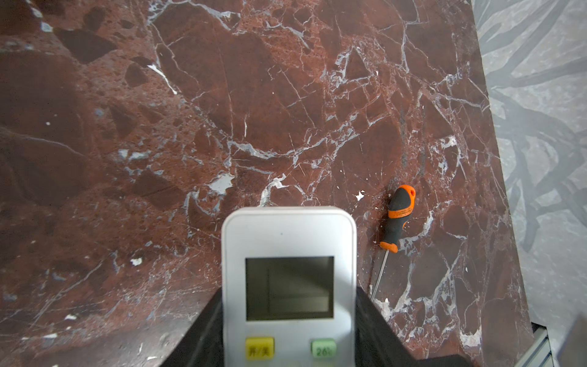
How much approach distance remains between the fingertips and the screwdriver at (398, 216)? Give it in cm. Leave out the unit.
13.8
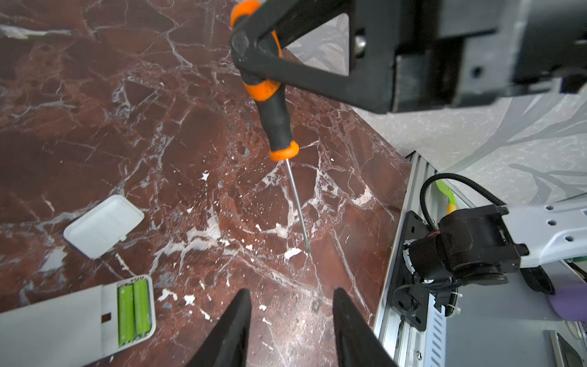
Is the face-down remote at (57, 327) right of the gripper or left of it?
left
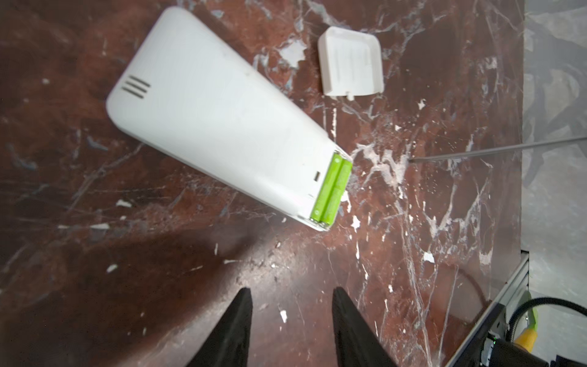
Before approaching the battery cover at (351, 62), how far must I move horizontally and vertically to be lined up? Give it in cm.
4.3 right, 9.4 up
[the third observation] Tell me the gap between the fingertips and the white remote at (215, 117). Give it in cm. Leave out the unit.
8.5
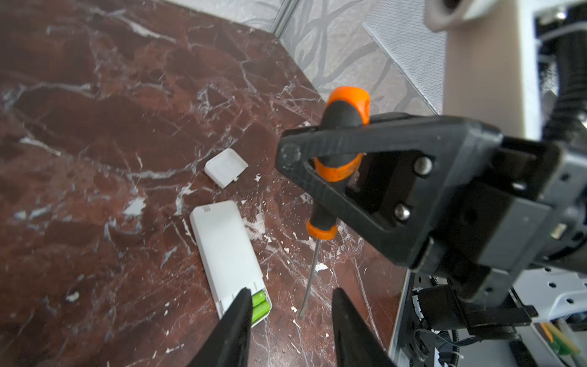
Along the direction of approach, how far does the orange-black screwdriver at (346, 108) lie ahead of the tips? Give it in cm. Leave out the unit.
3.8
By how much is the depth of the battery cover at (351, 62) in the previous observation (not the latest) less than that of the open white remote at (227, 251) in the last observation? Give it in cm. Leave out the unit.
7.9
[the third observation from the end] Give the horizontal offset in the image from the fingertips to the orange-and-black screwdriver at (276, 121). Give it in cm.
0.8 left
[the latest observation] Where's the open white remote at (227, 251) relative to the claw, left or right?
left
